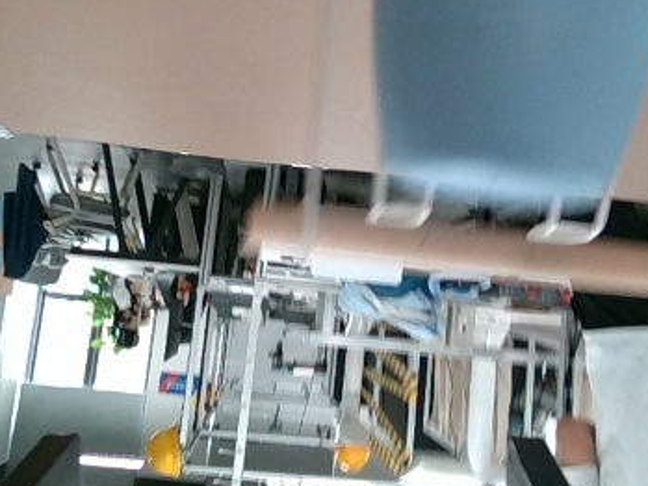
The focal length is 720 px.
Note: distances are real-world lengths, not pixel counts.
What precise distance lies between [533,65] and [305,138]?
2.084 feet

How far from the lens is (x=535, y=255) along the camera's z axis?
0.696 ft

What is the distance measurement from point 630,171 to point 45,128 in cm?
66.7

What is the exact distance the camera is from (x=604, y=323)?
1.773 m

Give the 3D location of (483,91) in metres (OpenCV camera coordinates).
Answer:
(0.032, -0.031, 0.143)

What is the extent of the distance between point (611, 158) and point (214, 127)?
644mm

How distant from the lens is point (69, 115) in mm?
774

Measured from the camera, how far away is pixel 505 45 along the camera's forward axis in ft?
0.460

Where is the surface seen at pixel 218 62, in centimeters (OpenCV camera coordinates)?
(-8.3, -14.3, 56.2)

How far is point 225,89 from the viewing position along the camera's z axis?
0.631 m

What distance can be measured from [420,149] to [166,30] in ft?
1.309

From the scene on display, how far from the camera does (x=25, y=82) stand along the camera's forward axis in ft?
2.184

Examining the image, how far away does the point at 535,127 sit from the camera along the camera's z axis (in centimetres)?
14.2

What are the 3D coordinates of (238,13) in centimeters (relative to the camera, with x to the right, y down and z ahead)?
(-5.6, -15.0, 46.6)

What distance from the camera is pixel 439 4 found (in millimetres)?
147

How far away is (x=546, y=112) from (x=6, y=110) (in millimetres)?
751

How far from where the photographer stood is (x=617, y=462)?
173.2 cm
